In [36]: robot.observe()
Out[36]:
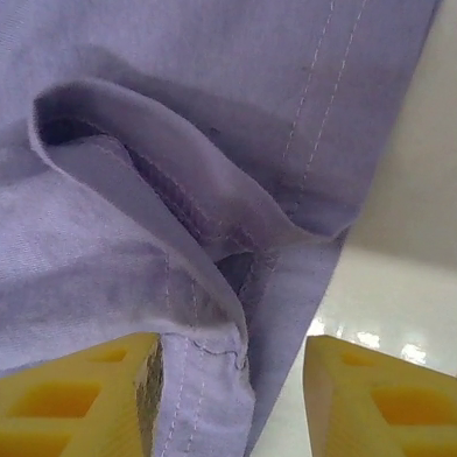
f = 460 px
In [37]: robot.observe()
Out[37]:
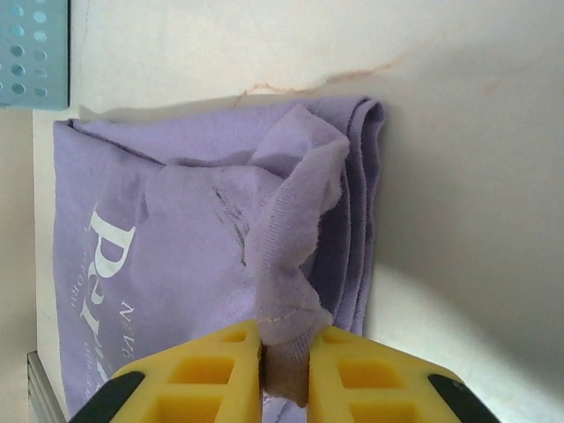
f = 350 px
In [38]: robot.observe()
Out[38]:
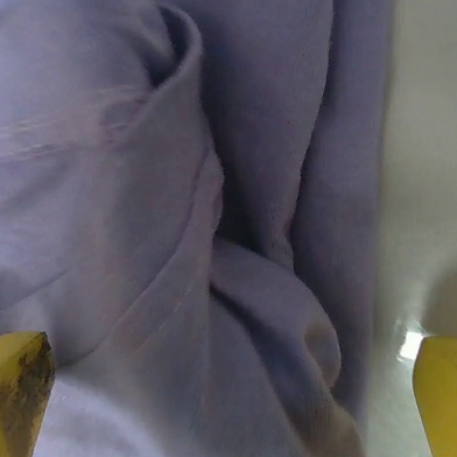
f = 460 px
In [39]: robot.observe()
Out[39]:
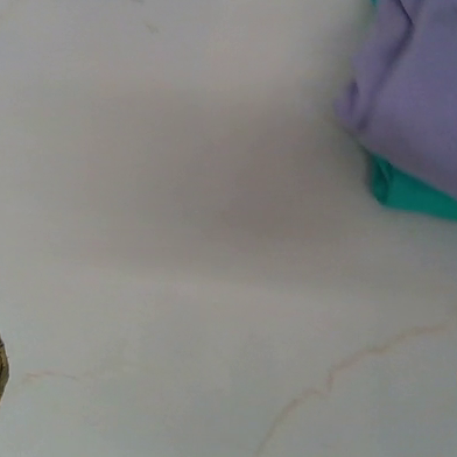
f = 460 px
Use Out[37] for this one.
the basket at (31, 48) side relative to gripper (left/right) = Left.
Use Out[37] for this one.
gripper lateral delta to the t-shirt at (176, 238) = 5.4 cm to the left.
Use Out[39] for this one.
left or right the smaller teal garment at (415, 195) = Right.
